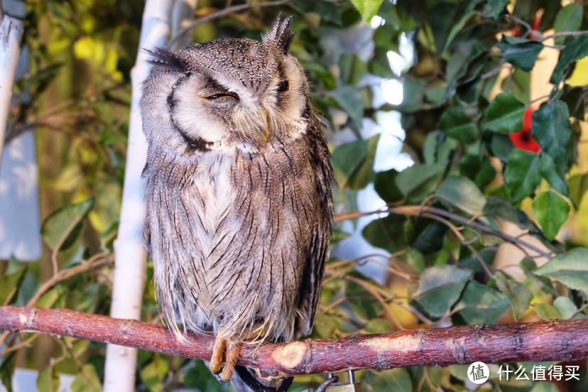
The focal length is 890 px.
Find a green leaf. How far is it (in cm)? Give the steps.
Location: (552, 130)
Edges: (549, 102), (558, 165)
Apparent size = sqrt((558 - 549)^2 + (165 - 102)^2) = 64 px
Real size: about 4.0 cm
Depth = focal length * real size / apparent size = 890 * 4.0 / 64 = 55.6 cm
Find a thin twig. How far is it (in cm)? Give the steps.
Location: (449, 216)
Edges: (339, 214), (552, 256)
Apparent size = sqrt((552 - 339)^2 + (256 - 214)^2) = 217 px
Real size: about 15.8 cm
Depth = focal length * real size / apparent size = 890 * 15.8 / 217 = 64.8 cm
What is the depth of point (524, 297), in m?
0.578
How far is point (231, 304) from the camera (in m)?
0.602
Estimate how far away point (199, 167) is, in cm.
57.1
